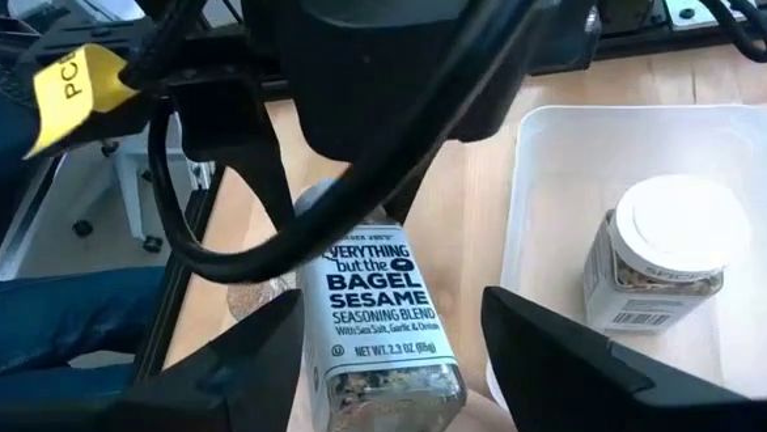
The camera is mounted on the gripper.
Align with the white tray at x=550, y=172: left or right? right
how far ahead of the gripper tips is the white tray at x=550, y=172 along its axis
Report lengths in centimeters. Digits only. 21.6
